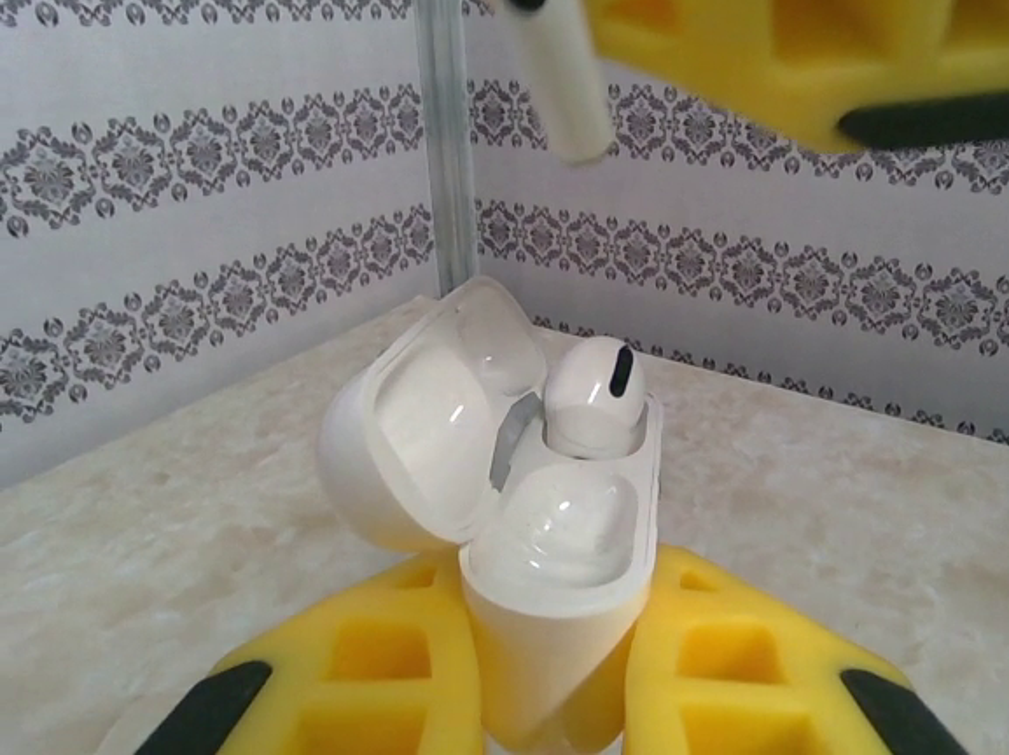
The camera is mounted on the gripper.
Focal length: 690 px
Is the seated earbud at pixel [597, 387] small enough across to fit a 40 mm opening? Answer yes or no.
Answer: Yes
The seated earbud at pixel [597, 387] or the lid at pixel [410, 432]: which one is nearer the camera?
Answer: lid
